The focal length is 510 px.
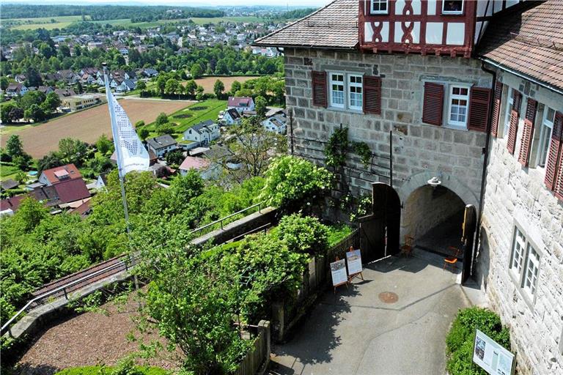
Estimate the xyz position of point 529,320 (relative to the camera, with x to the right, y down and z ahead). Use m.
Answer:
(4.94, 2.65, 10.05)

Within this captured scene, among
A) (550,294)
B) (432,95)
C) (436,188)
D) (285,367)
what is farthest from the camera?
(436,188)

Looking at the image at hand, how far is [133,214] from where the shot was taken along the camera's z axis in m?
27.0

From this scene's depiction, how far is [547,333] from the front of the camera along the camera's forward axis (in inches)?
361

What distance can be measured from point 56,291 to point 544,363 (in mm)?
11310

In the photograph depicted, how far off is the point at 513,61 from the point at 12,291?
13996mm

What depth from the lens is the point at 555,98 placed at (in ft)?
28.4

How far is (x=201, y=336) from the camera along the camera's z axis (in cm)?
934

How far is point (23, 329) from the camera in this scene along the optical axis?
12352 mm

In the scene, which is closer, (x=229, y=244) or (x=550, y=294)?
(x=550, y=294)

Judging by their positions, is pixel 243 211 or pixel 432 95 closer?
pixel 432 95

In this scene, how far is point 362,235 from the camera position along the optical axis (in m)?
15.9

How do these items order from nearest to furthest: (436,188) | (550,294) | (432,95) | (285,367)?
(550,294) → (285,367) → (432,95) → (436,188)

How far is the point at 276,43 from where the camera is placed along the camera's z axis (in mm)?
16547

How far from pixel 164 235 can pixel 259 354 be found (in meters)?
3.53

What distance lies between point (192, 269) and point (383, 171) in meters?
8.35

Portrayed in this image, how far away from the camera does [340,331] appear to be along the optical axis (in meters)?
12.9

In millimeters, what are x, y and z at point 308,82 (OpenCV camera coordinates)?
(919, -3518, 16891)

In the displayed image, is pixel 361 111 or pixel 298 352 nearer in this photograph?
pixel 298 352

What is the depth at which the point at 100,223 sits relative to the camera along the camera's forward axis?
28188 mm

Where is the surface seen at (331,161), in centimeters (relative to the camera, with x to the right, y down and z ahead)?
(168, -87, 1694)

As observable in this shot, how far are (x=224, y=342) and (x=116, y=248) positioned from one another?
37.5ft

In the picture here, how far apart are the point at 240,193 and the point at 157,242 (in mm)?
12263
